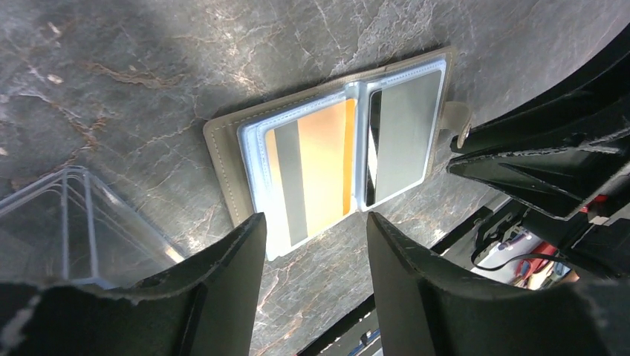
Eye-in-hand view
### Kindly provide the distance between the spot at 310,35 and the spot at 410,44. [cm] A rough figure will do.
The Euclidean distance from the spot at 310,35 to the spot at 410,44 measures 7 centimeters.

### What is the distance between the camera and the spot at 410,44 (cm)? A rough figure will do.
The spot at 410,44 has a depth from the camera of 18 centimeters.

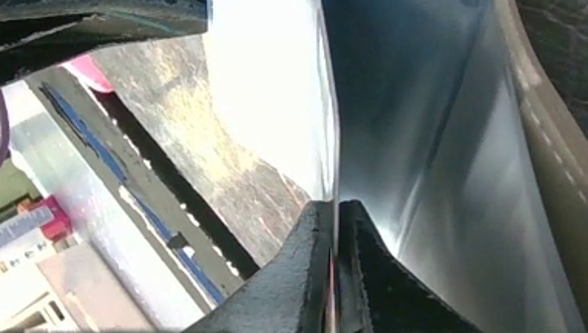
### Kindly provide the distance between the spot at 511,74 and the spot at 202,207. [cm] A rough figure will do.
The Euclidean distance from the spot at 511,74 to the spot at 202,207 measures 24 centimeters.

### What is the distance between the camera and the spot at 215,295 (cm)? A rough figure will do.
The spot at 215,295 has a depth from the camera of 38 centimeters.

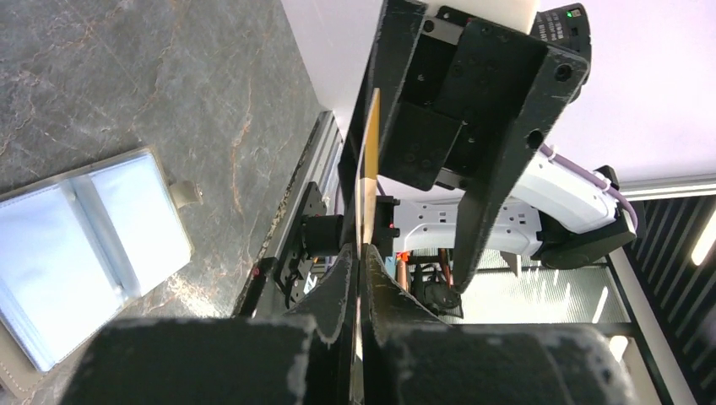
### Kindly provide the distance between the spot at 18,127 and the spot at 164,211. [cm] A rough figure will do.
The Euclidean distance from the spot at 18,127 to the spot at 164,211 measures 10 centimeters.

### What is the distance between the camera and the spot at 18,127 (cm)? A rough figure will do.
The spot at 18,127 has a depth from the camera of 22 centimeters.

